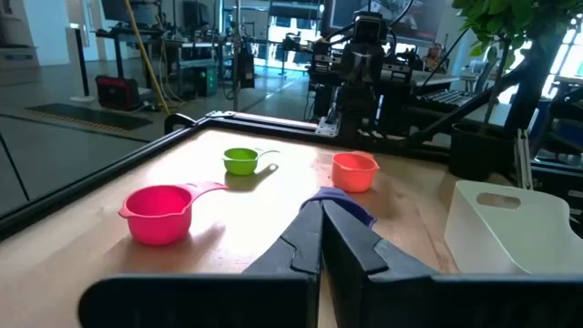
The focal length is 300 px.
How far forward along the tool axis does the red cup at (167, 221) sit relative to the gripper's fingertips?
19.6 centimetres
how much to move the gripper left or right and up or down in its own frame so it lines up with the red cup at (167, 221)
left by 15.5 centimetres, down by 11.7 centimetres
